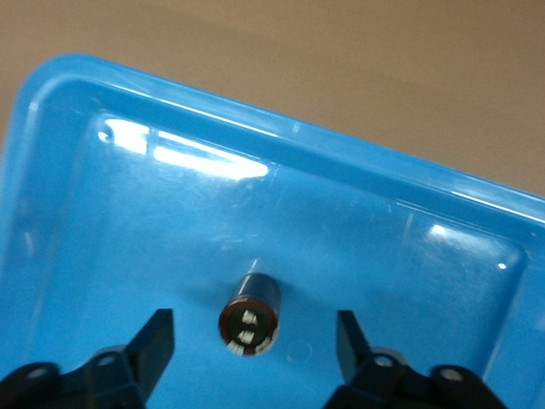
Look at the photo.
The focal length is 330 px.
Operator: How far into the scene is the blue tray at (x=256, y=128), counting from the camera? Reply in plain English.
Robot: Maybe 172mm.
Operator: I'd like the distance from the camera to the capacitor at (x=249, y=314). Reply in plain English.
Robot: 161mm, roughly.
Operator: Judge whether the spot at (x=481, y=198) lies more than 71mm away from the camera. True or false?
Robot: true
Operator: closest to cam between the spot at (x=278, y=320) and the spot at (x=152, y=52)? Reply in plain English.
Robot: Looks like the spot at (x=278, y=320).
